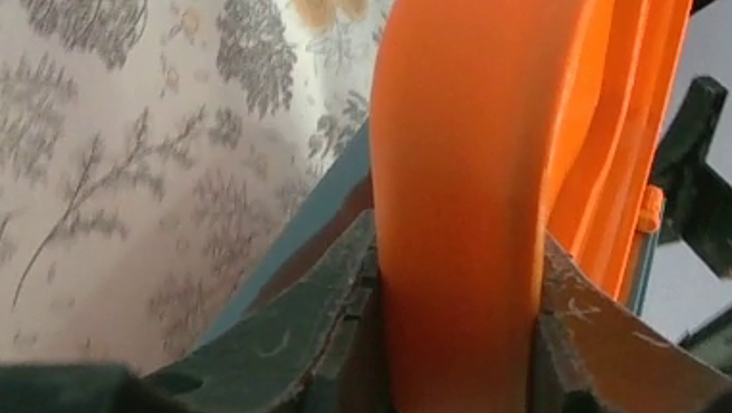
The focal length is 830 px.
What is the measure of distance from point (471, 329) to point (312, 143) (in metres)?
0.318

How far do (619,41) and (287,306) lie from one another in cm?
19.9

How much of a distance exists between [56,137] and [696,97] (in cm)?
31.1

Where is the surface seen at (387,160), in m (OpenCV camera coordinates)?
(0.003, -0.006, 0.100)

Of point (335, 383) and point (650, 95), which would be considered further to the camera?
point (650, 95)

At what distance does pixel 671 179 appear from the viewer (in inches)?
17.20

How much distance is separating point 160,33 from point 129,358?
123 millimetres

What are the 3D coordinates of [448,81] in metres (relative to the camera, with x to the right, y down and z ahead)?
(0.010, -0.014, 0.094)

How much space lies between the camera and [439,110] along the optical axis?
3.72 inches

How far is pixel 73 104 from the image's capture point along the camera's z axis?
0.294 meters

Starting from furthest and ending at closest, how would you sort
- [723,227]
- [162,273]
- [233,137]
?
[723,227] → [233,137] → [162,273]

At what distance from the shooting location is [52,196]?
0.286m

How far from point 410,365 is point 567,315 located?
0.027m

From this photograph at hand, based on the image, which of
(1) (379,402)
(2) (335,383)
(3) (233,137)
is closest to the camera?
(2) (335,383)

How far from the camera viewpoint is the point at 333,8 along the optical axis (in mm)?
442

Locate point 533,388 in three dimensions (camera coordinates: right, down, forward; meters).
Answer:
(0.021, 0.022, 0.103)

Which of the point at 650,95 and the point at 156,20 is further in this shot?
the point at 156,20

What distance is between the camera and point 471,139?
9.4cm

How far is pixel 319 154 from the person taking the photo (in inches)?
16.70

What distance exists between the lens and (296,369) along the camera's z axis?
0.082 m

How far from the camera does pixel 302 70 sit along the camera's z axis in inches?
16.27

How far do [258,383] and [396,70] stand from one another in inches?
1.54

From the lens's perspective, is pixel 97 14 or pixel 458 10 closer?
pixel 458 10
